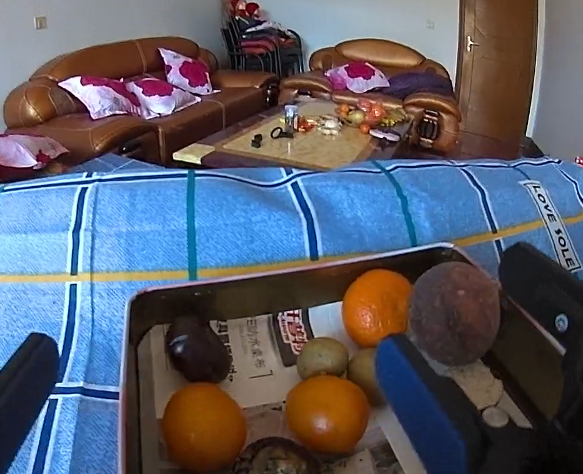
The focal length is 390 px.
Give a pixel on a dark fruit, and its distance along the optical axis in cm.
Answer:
(196,348), 17.8 cm

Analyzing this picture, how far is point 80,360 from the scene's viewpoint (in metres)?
0.187

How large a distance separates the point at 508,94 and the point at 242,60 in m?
2.879

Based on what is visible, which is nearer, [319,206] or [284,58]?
[319,206]

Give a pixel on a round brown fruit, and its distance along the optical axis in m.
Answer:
(454, 314), 0.159 m

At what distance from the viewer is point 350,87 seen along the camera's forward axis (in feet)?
10.032

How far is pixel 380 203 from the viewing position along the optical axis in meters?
0.279

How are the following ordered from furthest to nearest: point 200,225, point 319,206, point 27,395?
point 319,206
point 200,225
point 27,395

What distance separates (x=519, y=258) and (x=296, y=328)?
0.140 metres

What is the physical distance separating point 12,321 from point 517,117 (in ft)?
14.824

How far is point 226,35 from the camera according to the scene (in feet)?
11.687

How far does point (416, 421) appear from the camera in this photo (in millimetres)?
86

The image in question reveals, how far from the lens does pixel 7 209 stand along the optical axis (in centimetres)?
22.6

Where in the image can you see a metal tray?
(131, 426)

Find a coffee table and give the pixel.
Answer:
(293, 145)

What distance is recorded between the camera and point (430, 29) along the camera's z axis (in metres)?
3.406

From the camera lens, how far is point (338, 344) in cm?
18.7

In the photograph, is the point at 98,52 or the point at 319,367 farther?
the point at 98,52

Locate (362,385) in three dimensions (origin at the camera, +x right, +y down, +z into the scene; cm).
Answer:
(3.7, 7.1, 17.5)

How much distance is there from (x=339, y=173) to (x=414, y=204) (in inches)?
2.44

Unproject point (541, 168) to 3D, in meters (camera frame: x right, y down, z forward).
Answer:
(0.276, -0.068, 0.346)
